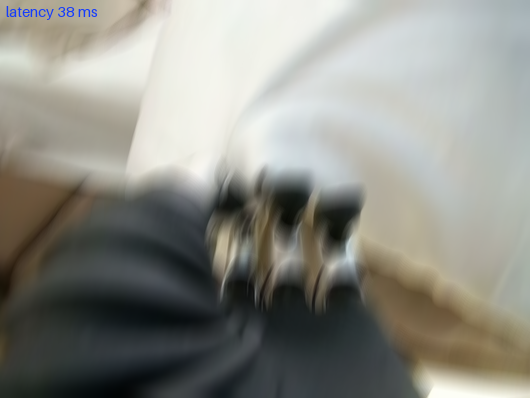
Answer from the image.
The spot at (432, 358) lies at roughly 296 mm from the camera.
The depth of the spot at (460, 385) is 306 mm.
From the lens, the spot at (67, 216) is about 394 mm away.
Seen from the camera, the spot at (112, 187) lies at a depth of 431 mm.
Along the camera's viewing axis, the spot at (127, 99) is 355 mm out.
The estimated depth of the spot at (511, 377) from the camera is 289 mm.
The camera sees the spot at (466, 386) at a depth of 305 mm.
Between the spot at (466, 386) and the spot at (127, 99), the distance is 548 mm.
